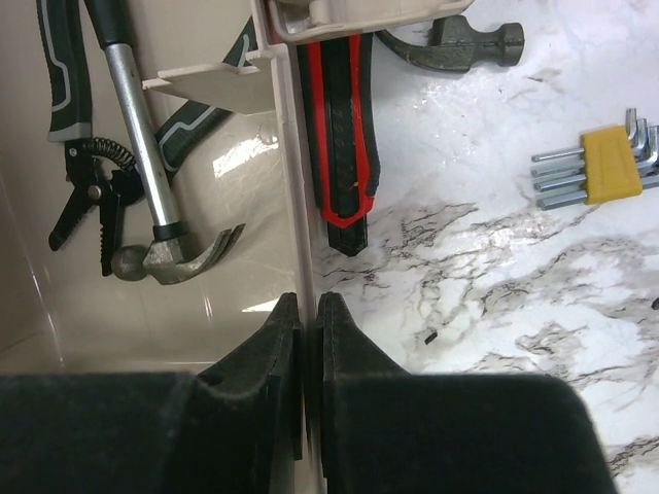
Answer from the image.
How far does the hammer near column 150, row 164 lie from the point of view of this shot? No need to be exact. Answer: 0.20 m
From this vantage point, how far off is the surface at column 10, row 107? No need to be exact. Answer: 0.22 m
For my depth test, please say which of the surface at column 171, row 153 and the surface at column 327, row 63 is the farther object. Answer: the surface at column 171, row 153
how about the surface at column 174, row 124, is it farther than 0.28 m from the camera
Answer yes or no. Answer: no
